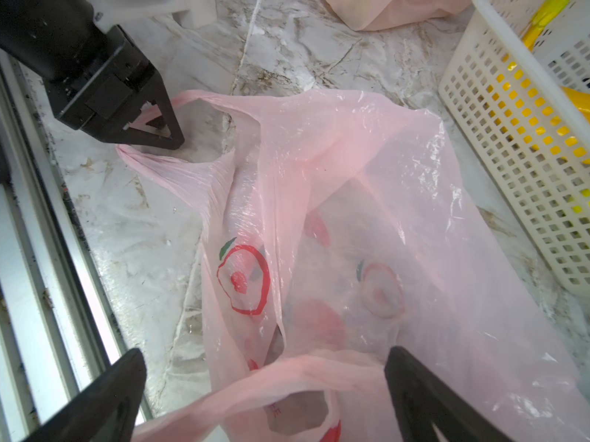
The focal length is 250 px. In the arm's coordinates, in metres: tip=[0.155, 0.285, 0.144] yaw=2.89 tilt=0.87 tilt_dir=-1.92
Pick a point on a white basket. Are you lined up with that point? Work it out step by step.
White basket: at (534, 140)
Going straight down, the gripper lands at: (252, 344)
Gap right in the picture ≈ 0.274 m
Gap up in the picture ≈ 0.177 m
Picture right, in the arm's axes = (cos(yaw), sin(yaw)) = (cos(2.89), sin(2.89)) = (-0.969, 0.249)
Picture up, in the arm's axes = (-sin(yaw), cos(yaw)) = (-0.249, -0.969)
Move = gap right × picture right + gap up × picture up = 0.274 × (-0.969, 0.249) + 0.177 × (-0.249, -0.969) = (-0.310, -0.103) m
New position = tip + move = (0.155, 0.285) + (-0.310, -0.103) = (-0.155, 0.182) m
Distance to move = √((-0.310)² + (-0.103)²) = 0.327 m
Lined up (within 0.02 m)? 0.327 ≥ 0.02, so no
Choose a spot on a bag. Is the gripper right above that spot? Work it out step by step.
Bag: at (354, 260)
Going straight down, the gripper lands at: (252, 344)
Gap right in the picture ≈ 0.100 m
Gap up in the picture ≈ 0.071 m
Picture right, in the arm's axes = (cos(yaw), sin(yaw)) = (cos(2.89), sin(2.89)) = (-0.969, 0.249)
Picture up, in the arm's axes = (-sin(yaw), cos(yaw)) = (-0.249, -0.969)
Move = gap right × picture right + gap up × picture up = 0.100 × (-0.969, 0.249) + 0.071 × (-0.249, -0.969) = (-0.115, -0.044) m
New position = tip + move = (0.155, 0.285) + (-0.115, -0.044) = (0.040, 0.241) m
Distance to move = √((-0.115)² + (-0.044)²) = 0.123 m
Lined up (within 0.02 m)? 0.123 ≥ 0.02, so no
